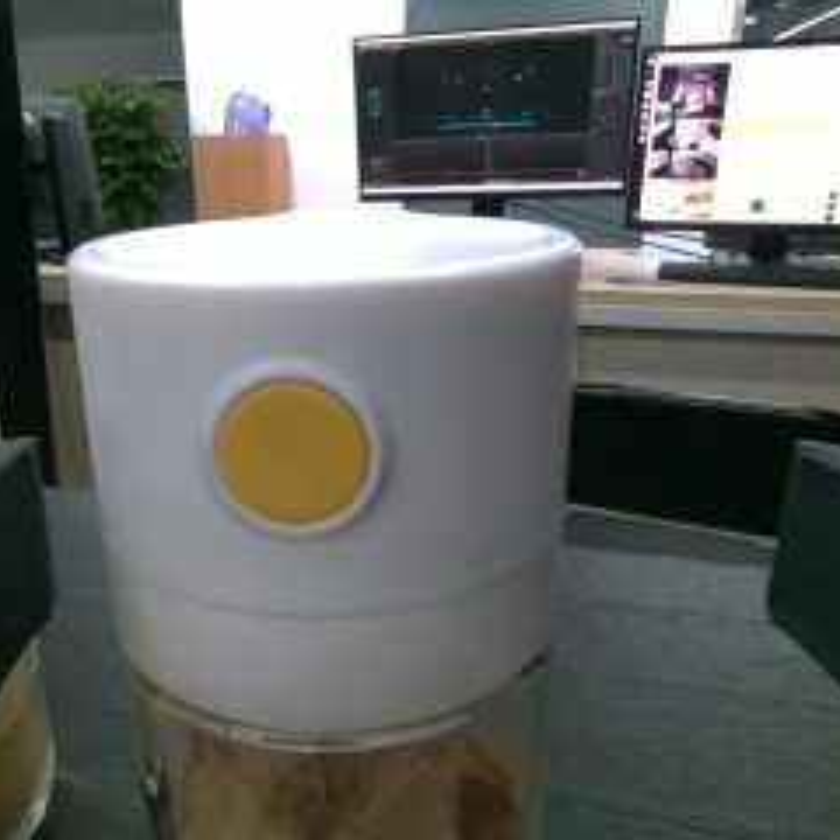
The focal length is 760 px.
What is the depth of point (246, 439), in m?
0.068
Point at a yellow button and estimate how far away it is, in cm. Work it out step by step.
Pixel: (292, 435)
Edges: (218, 453), (369, 453)
Size in the image = 369 - 218 = 151 px
True size ~ 1.4 cm
Depth = focal length * true size / size in the image = 760 * 1.4 / 151 = 7.0 cm
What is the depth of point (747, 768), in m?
0.176
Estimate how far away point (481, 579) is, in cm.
7.7
